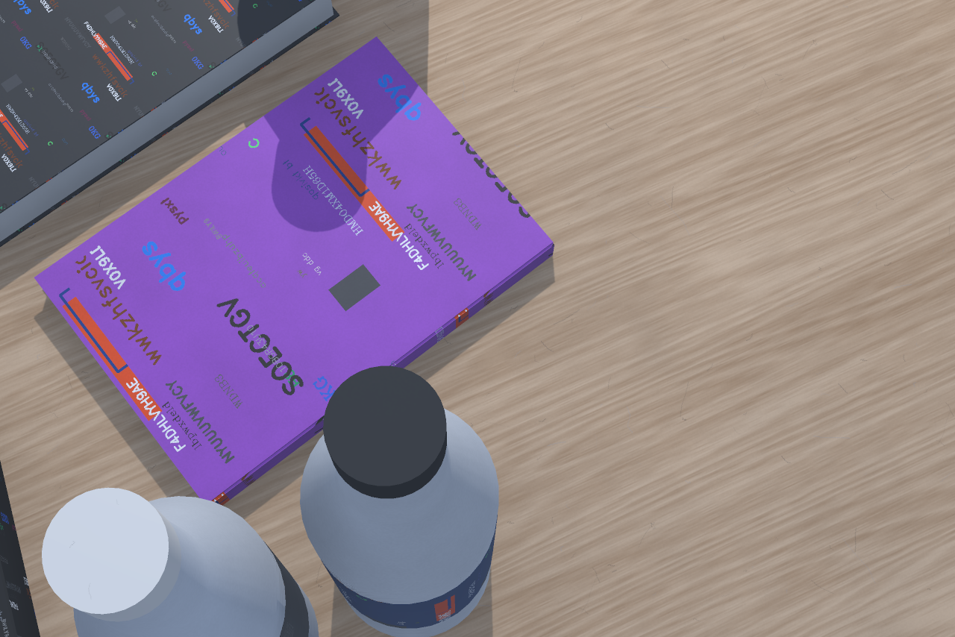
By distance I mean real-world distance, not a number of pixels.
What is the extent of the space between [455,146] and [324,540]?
0.755 ft

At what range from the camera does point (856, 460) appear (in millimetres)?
608

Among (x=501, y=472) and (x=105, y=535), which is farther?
(x=501, y=472)

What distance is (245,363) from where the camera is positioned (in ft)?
1.977

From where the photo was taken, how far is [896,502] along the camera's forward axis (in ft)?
1.978

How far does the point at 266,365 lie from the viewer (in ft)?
1.977

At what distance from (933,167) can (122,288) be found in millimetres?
338

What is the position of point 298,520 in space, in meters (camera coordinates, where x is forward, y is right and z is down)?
(0.599, -0.070, 0.079)

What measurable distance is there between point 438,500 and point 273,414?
0.632ft

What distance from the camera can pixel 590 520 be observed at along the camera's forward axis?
600mm

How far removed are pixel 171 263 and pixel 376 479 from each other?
0.888 feet

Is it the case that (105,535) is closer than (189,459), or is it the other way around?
(105,535)

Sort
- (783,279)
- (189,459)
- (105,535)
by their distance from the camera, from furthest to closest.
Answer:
(783,279), (189,459), (105,535)

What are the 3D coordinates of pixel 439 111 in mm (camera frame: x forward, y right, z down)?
(635, -16, -86)

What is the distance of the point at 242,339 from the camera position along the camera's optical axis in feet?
1.986

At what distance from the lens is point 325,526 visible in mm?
443

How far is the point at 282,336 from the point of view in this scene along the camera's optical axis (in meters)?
0.606
